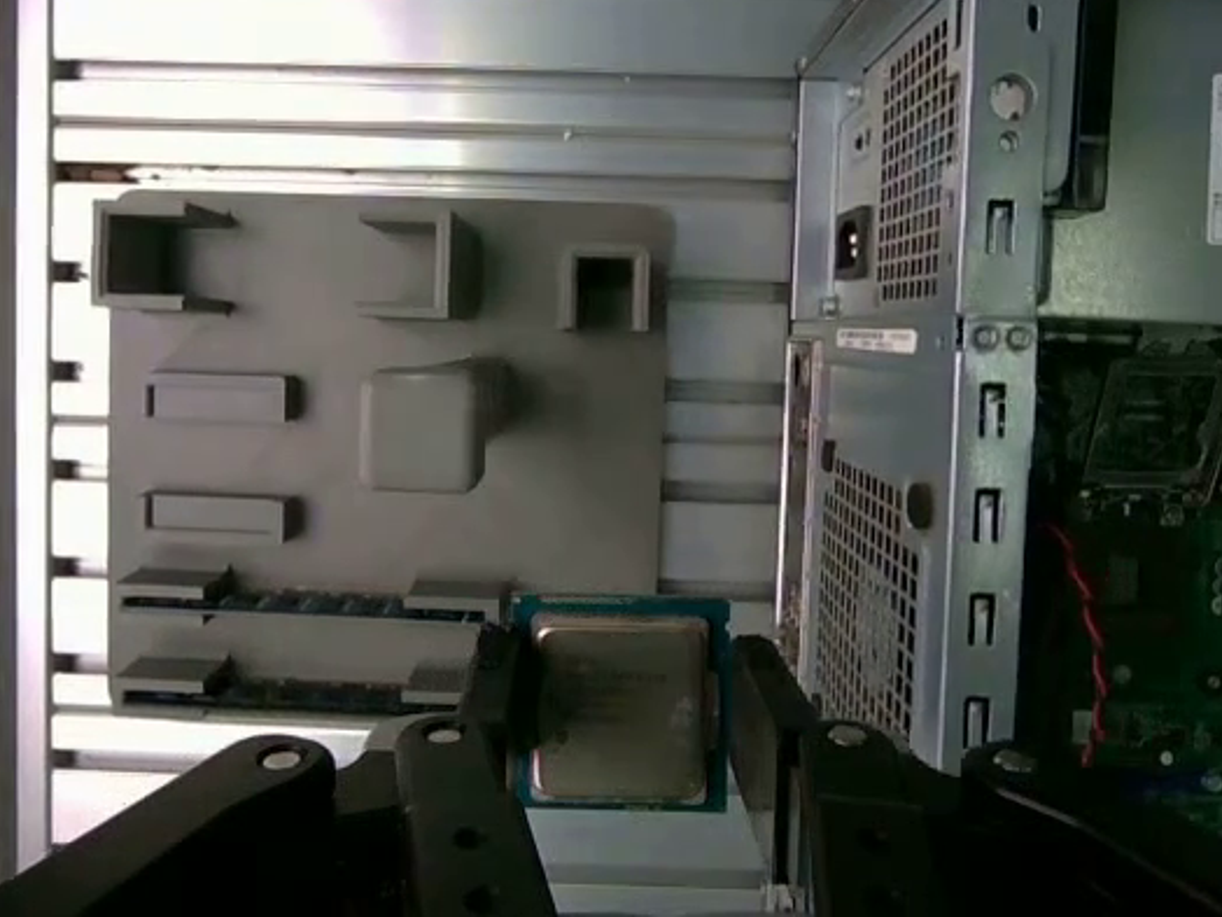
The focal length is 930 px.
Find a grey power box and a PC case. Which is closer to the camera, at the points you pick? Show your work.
Grey power box: pixel (388, 404), depth ≈ 22.0 cm
PC case: pixel (1071, 110), depth ≈ 19.0 cm
Comparison: 19.0 < 22.0
Closer: PC case
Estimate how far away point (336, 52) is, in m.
0.36
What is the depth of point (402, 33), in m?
0.36
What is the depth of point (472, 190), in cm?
36.4
